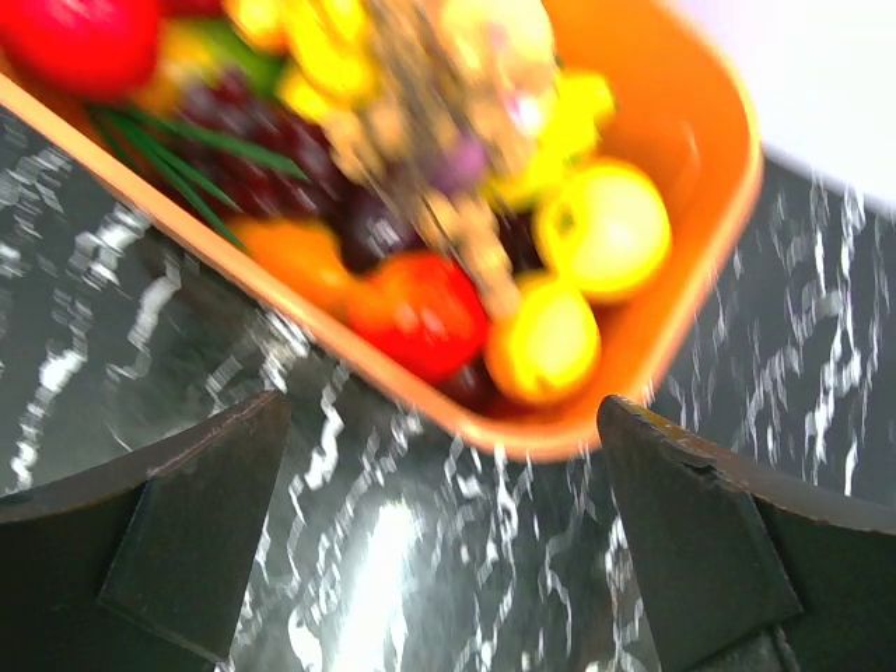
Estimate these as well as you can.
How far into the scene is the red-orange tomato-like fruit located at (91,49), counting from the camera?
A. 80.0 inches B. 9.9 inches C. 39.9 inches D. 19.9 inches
B
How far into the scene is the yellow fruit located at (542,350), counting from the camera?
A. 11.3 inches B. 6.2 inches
A
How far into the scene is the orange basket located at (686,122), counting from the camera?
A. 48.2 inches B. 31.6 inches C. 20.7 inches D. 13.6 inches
D
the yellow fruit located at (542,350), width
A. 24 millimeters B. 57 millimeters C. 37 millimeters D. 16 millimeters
B
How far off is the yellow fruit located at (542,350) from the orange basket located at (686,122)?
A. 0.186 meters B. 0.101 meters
A
